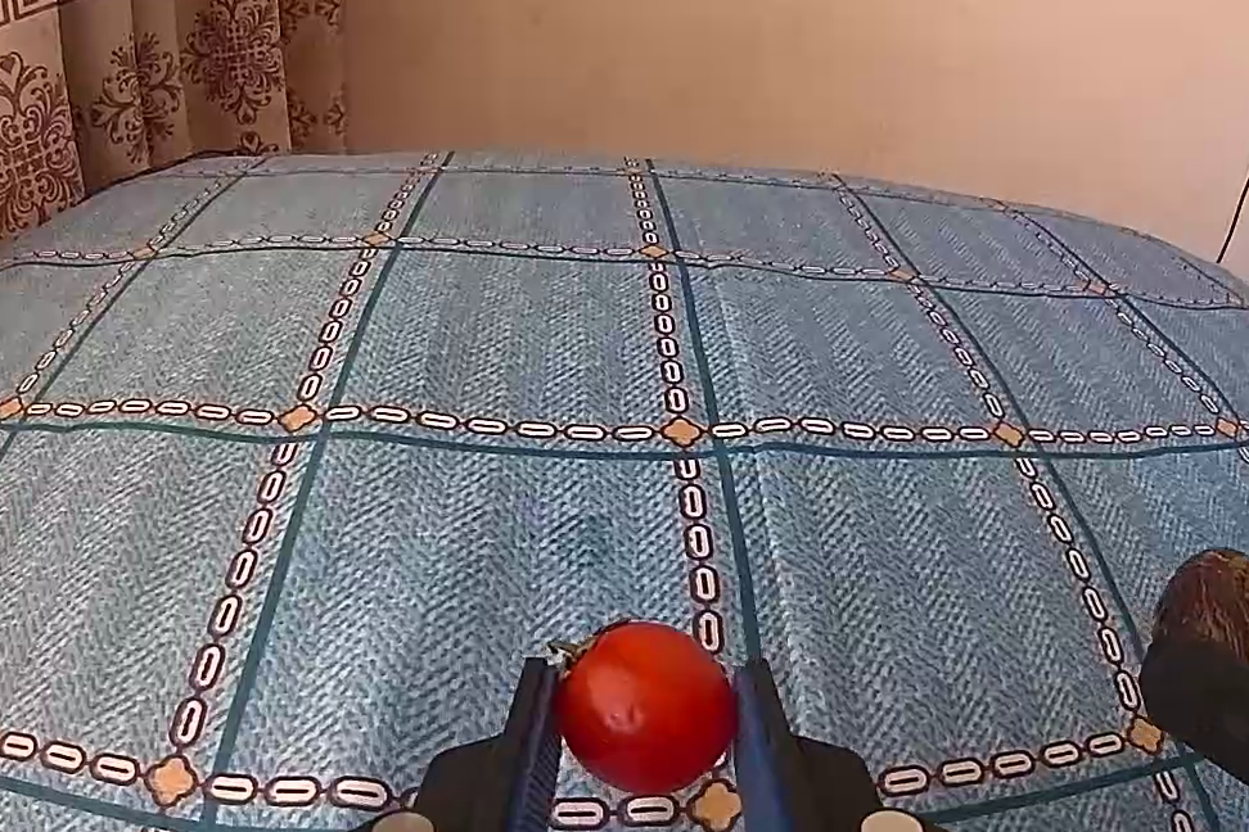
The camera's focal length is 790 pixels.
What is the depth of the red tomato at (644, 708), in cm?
12.1
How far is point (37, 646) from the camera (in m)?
0.165
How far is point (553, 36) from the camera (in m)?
0.946
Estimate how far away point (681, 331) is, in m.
0.305
